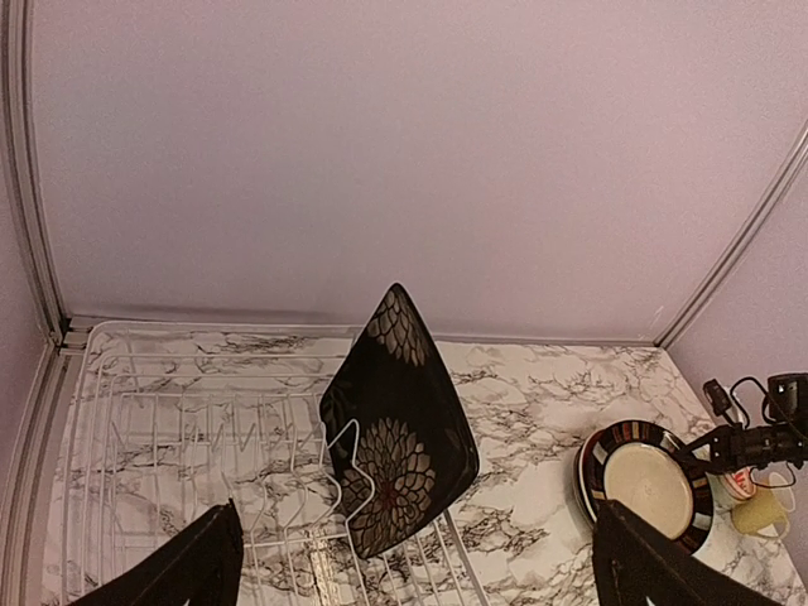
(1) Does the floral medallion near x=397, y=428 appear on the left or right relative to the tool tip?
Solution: My answer: left.
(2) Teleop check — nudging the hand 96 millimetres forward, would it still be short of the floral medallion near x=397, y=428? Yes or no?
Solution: Yes.
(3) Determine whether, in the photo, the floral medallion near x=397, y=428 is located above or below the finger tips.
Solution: The floral medallion near x=397, y=428 appears above the finger tips in the photo.
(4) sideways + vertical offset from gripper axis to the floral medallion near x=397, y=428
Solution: Move 14 millimetres to the left and 144 millimetres down.
